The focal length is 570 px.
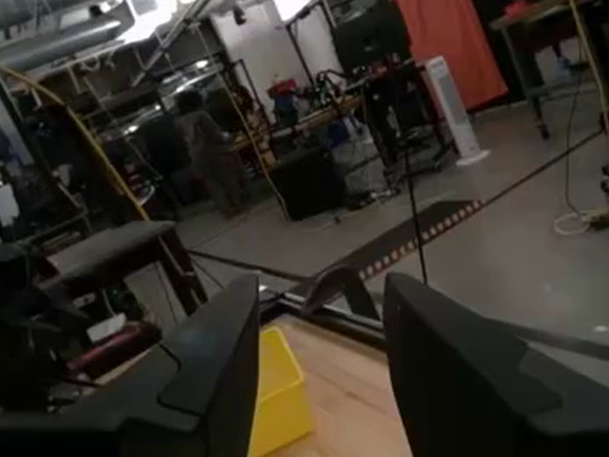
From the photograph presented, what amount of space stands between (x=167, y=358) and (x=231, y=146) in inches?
205.08

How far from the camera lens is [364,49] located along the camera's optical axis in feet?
14.67

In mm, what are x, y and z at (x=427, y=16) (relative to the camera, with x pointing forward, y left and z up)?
(4725, -1024, 1771)

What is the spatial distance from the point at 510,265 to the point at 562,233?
32.2 cm

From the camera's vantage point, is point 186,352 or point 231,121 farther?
point 231,121

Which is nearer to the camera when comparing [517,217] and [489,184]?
[517,217]

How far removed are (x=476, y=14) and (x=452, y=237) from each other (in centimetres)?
239.8

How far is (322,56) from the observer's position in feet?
17.90

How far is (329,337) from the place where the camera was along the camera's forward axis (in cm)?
71.0

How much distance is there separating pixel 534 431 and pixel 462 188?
13.430 feet

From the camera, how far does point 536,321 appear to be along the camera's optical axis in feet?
6.94

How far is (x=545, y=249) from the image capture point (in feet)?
8.66

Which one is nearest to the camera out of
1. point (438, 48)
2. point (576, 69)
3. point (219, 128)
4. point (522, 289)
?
point (522, 289)

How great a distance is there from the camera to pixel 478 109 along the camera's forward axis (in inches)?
200.81

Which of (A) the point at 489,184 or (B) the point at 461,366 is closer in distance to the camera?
(B) the point at 461,366

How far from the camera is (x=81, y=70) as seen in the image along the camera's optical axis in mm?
5128

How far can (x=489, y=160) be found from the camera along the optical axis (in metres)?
4.39

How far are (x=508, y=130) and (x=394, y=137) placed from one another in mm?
1022

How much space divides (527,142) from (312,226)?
1.77 metres

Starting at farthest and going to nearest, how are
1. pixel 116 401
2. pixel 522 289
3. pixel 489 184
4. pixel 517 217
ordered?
pixel 489 184 → pixel 517 217 → pixel 522 289 → pixel 116 401

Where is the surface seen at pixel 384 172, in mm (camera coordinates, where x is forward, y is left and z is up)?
(4960, -681, 490)

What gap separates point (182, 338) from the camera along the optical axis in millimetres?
78

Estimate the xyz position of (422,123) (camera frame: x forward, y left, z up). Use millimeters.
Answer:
(4959, -1015, 915)
